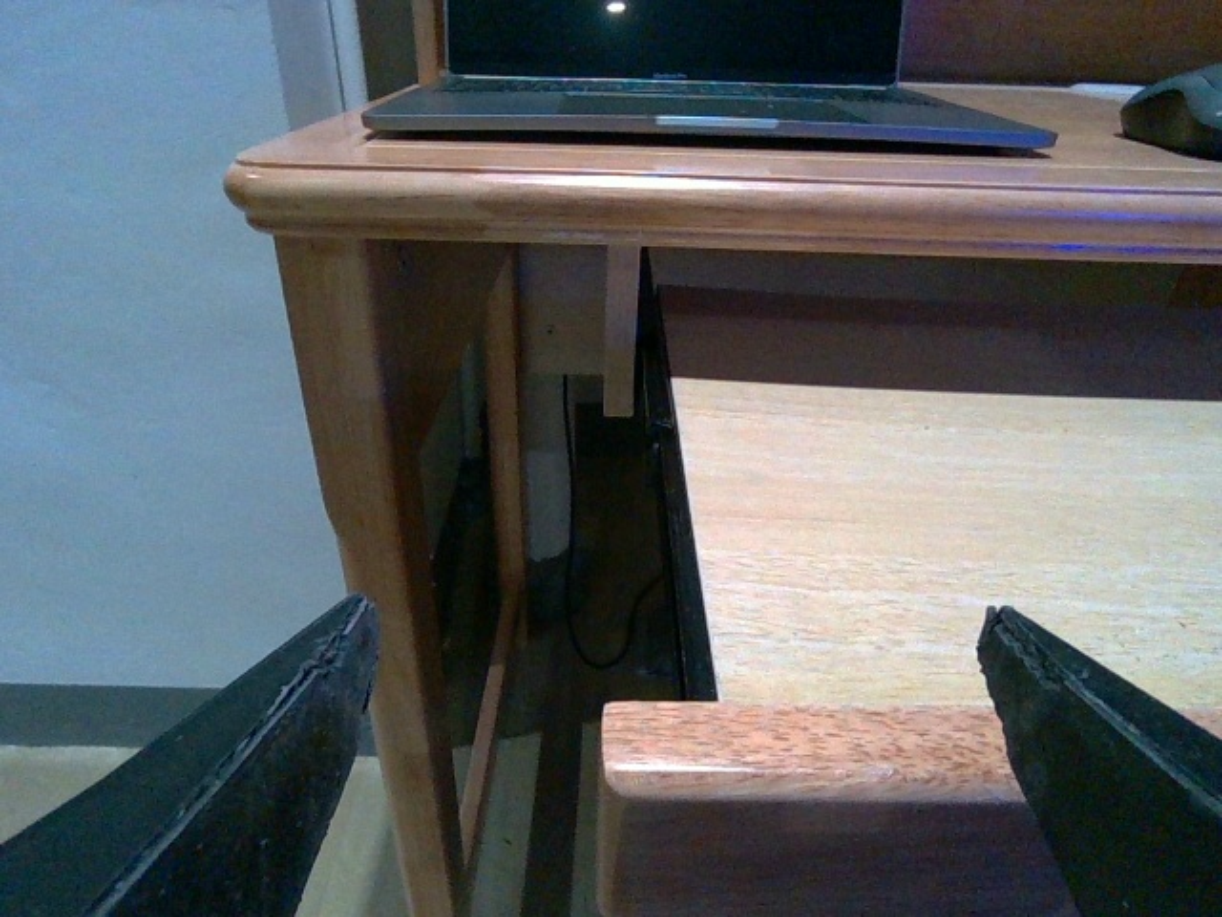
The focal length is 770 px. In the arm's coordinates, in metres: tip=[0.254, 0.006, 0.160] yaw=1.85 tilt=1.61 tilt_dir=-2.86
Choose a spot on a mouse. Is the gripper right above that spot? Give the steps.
Mouse: at (1173, 113)
Where the gripper would land: (650, 915)
Gap right in the picture ≈ 0.254 m
Gap up in the picture ≈ 0.310 m
Picture right, in the arm's axes = (cos(yaw), sin(yaw)) = (cos(1.85), sin(1.85)) = (-0.276, 0.961)
Picture up, in the arm's axes = (-sin(yaw), cos(yaw)) = (-0.961, -0.276)
Move = gap right × picture right + gap up × picture up = 0.254 × (-0.276, 0.961) + 0.310 × (-0.961, -0.276) = (-0.368, 0.159) m
Target = tip + move = (0.254, 0.006) + (-0.368, 0.159) = (-0.114, 0.165) m
Length of the move = √((-0.368)² + 0.159²) = 0.401 m
Lined up (within 0.02 m)? 0.401 ≥ 0.02, so no
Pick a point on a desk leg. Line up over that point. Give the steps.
Desk leg: at (384, 314)
Where the gripper would land: (650, 915)
Gap right in the picture ≈ -0.102 m
Gap up in the picture ≈ 0.234 m
Picture right, in the arm's axes = (cos(yaw), sin(yaw)) = (cos(1.85), sin(1.85)) = (-0.276, 0.961)
Picture up, in the arm's axes = (-sin(yaw), cos(yaw)) = (-0.961, -0.276)
Move = gap right × picture right + gap up × picture up = -0.102 × (-0.276, 0.961) + 0.234 × (-0.961, -0.276) = (-0.197, -0.163) m
Target = tip + move = (0.254, 0.006) + (-0.197, -0.163) = (0.057, -0.157) m
Length of the move = √((-0.197)² + (-0.163)²) = 0.256 m
Lined up to begin with (within 0.02 m)? 0.256 ≥ 0.02, so no
